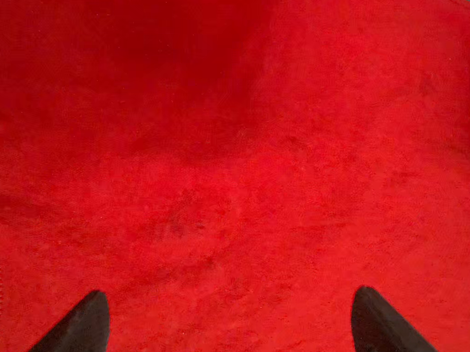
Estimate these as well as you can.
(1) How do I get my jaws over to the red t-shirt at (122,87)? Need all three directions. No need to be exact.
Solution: left 53 mm / up 39 mm / forward 90 mm
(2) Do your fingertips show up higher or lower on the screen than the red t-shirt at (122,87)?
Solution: lower
